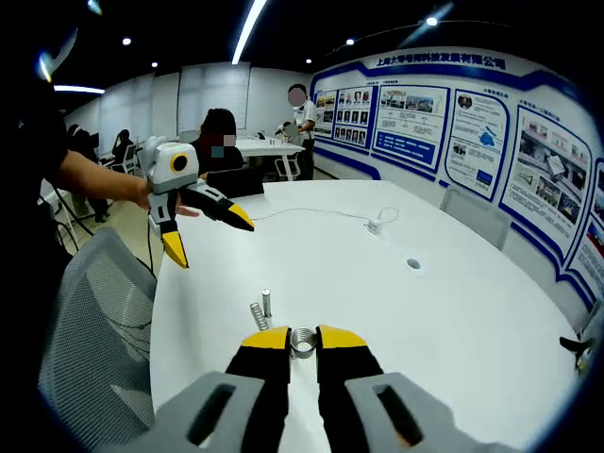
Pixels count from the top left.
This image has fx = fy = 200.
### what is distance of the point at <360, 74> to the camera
244.5cm

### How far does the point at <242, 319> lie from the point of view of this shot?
29.3cm

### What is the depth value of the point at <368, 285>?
38.9cm

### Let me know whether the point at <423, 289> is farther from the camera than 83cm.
no

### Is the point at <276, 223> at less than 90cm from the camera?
yes

